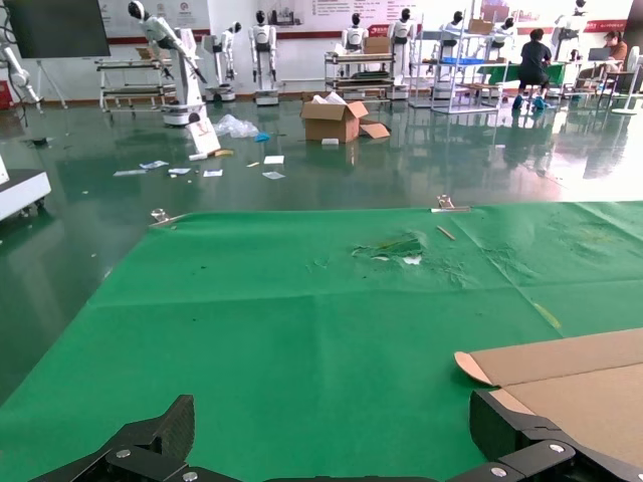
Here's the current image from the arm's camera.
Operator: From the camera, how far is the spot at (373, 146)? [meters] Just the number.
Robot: 4.07
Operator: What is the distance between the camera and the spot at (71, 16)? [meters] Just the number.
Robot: 4.90
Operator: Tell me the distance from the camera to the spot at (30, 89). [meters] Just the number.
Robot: 5.22
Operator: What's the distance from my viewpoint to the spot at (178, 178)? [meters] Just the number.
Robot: 3.36
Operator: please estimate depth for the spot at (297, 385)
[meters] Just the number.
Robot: 0.37
